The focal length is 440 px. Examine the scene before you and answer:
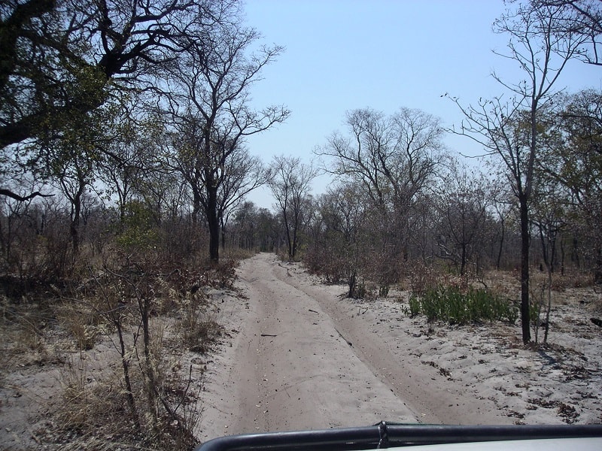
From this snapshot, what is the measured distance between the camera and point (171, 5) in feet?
38.0

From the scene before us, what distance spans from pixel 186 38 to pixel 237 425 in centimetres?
1059

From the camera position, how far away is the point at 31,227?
31.0 ft

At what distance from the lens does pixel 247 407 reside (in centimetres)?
589

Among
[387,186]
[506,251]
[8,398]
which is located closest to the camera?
[8,398]

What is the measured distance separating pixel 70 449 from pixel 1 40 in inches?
236

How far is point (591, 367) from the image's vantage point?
6.42 meters

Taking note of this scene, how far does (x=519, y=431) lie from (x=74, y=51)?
889cm

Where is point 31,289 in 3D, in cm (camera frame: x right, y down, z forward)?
(-493, 118, 805)

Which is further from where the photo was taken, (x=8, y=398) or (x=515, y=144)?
(x=515, y=144)

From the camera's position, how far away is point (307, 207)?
49.8 metres

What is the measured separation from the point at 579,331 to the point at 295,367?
5873 millimetres

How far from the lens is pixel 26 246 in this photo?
8680 mm

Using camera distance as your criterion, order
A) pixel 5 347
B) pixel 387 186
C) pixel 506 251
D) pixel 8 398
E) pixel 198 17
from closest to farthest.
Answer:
pixel 8 398 < pixel 5 347 < pixel 198 17 < pixel 387 186 < pixel 506 251

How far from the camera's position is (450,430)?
2.08 meters

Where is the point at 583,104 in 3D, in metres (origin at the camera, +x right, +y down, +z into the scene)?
(9.36, -4.03, 14.55)

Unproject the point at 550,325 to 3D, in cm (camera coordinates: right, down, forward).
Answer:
(527, 212, 928)

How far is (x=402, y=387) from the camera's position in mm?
6855

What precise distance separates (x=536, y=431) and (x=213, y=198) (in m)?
19.6

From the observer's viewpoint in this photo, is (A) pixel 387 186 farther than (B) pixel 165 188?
Yes

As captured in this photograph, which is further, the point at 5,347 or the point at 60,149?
the point at 60,149

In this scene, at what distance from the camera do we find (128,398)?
13.4ft

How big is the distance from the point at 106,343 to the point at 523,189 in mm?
7948
